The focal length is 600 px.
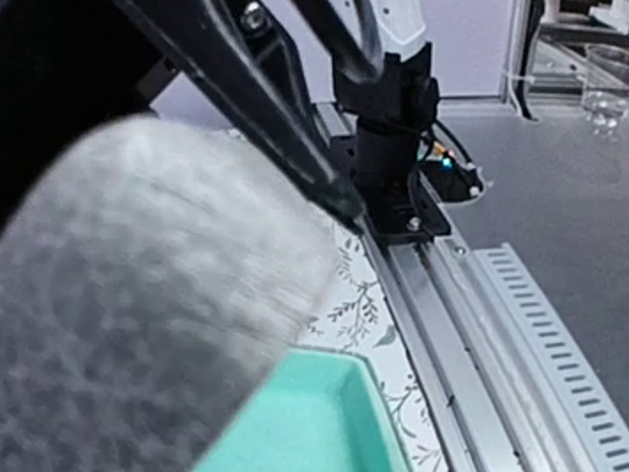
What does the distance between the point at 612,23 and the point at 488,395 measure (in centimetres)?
113.9

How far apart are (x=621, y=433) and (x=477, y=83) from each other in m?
0.553

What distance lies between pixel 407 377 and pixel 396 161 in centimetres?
22.1

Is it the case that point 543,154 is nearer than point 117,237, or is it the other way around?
point 117,237

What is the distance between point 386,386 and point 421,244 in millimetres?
164

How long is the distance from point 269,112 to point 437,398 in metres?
0.314

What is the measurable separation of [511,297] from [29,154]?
1.284 feet

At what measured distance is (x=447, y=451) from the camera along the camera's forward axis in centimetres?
33.9

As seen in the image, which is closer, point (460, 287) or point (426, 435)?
point (426, 435)

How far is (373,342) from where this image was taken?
1.356ft

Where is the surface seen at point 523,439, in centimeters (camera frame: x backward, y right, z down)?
(-34.4, 13.2, 12.2)

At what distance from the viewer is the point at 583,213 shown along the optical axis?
56.6 cm

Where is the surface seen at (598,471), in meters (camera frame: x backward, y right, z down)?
(-0.321, 0.176, 0.137)

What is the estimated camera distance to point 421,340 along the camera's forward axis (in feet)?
1.368

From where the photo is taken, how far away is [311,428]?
16.5cm

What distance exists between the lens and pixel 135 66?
14.5 centimetres

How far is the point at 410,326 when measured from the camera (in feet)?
1.404

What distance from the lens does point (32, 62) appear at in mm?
126

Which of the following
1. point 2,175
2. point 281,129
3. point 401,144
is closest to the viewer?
point 281,129

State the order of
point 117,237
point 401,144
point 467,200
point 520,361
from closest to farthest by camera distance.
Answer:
point 117,237 → point 520,361 → point 401,144 → point 467,200

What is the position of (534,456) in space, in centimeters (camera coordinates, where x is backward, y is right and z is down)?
(-33.2, 13.6, 13.0)

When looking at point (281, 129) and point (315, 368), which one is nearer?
point (281, 129)

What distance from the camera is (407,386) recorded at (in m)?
0.381
